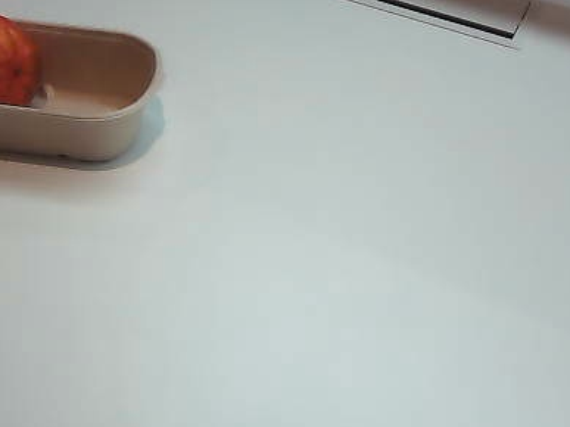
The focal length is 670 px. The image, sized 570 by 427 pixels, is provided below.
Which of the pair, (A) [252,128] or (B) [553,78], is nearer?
(A) [252,128]

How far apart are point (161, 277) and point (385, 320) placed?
0.440ft

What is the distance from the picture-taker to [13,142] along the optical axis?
1.468 feet

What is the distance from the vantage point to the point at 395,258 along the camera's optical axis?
427mm

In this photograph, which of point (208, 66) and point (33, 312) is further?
point (208, 66)

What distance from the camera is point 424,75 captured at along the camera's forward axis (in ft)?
1.96

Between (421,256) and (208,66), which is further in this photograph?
(208,66)

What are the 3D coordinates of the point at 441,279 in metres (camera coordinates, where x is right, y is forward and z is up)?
(0.097, 0.418, -0.041)

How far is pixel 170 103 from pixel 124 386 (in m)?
0.26

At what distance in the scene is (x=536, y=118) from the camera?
22.18 inches

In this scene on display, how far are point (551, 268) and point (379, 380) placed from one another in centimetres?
15.3

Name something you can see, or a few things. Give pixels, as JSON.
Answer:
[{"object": "lunchbox", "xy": [103, 112]}]

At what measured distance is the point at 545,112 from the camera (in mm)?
573

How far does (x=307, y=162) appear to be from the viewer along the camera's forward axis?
491 millimetres

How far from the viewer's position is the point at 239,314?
0.38 metres

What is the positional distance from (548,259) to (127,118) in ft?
0.94

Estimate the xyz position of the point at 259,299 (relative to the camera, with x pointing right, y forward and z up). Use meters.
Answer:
(-0.015, 0.390, -0.051)

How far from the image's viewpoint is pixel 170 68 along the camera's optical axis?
0.57 metres
